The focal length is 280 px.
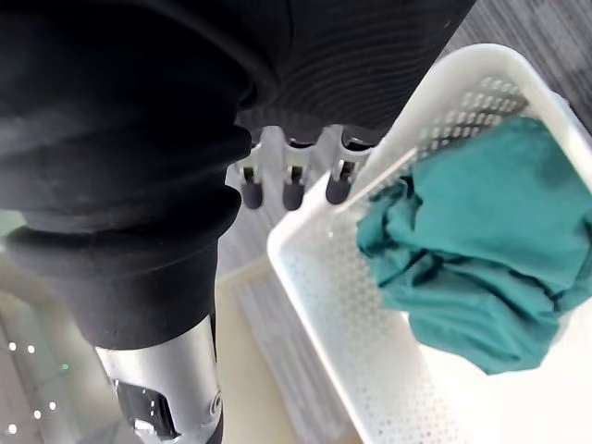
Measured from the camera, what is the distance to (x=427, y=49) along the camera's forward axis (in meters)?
0.077

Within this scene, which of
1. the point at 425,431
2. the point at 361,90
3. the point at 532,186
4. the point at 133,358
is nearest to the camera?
the point at 133,358

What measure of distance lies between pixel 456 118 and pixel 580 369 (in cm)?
22.2

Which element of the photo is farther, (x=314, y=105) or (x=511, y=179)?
(x=511, y=179)

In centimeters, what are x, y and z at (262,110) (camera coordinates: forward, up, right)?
(8.4, 3.7, -0.8)

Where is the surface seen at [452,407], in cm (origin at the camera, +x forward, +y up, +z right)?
(32.3, -20.3, 19.0)

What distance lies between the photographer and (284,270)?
0.319m

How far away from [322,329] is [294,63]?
29.4 centimetres

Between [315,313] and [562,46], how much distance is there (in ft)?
1.856

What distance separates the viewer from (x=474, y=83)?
0.197 m

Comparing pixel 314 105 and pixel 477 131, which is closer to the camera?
pixel 314 105

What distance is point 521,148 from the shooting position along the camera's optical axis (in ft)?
0.632

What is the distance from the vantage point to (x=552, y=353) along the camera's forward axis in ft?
0.761

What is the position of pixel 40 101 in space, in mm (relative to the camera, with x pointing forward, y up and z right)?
(39, 18, -35)

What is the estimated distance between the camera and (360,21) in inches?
2.43

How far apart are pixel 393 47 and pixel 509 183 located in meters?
0.183

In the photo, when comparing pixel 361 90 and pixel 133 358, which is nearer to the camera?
pixel 133 358

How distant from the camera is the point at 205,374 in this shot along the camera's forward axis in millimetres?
77

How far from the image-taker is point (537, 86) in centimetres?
16.0

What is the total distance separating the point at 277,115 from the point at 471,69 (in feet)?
0.565

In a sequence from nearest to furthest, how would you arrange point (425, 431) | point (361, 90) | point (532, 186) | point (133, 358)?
1. point (133, 358)
2. point (361, 90)
3. point (532, 186)
4. point (425, 431)

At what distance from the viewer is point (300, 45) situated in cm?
6.4

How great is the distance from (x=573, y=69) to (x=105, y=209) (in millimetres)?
659
